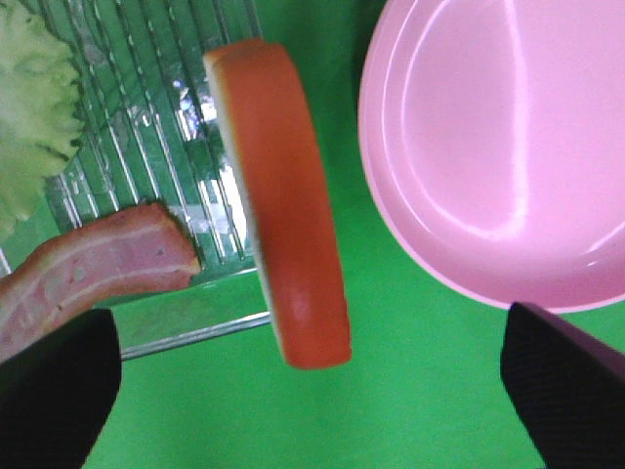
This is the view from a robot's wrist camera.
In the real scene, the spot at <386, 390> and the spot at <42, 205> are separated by 22.0 cm, point to point.
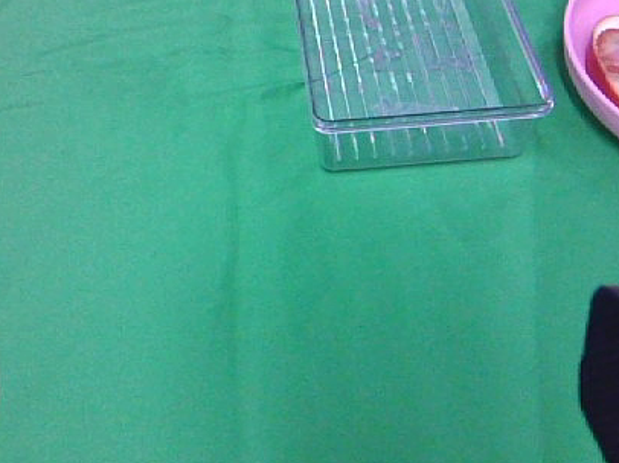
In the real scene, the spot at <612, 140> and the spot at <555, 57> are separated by 7.4 cm, point to point.
